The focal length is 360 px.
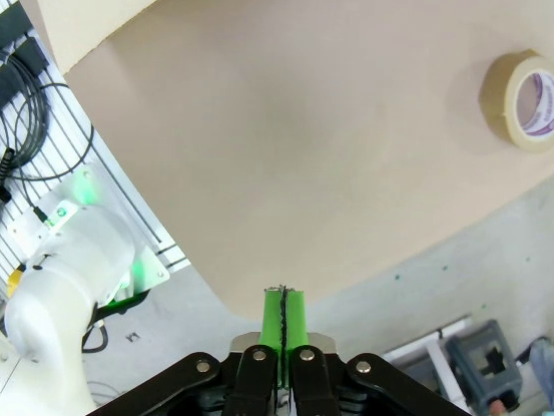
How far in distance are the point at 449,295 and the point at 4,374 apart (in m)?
1.770

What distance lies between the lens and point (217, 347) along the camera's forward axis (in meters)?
1.674

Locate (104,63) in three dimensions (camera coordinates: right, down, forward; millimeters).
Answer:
(-180, -153, 334)

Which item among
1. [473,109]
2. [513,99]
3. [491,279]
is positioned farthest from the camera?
[491,279]

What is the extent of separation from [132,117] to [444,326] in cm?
183.1

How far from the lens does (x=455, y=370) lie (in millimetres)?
1638

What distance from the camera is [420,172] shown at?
1.310 ft

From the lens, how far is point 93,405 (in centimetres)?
34.7

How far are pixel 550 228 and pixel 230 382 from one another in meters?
2.004

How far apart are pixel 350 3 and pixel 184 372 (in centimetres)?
35.5

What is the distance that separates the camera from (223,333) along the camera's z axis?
1.636 meters

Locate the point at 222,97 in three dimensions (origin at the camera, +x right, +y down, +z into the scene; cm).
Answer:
(-5.5, -11.3, 35.8)

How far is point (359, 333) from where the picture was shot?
166.9 cm

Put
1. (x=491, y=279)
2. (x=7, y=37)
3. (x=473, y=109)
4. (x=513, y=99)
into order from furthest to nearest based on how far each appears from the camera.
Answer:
(x=491, y=279), (x=7, y=37), (x=473, y=109), (x=513, y=99)

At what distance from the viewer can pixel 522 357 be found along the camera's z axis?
6.321ft

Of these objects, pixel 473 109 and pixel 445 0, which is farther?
pixel 473 109

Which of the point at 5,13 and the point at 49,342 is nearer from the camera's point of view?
the point at 49,342

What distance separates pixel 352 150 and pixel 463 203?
165 millimetres

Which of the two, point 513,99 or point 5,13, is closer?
point 513,99

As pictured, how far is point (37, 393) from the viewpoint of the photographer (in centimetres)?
26.6

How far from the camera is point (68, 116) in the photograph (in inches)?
19.37

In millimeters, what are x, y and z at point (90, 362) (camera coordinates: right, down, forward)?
(-1044, 866, 1734)

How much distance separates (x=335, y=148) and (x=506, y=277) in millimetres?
1710
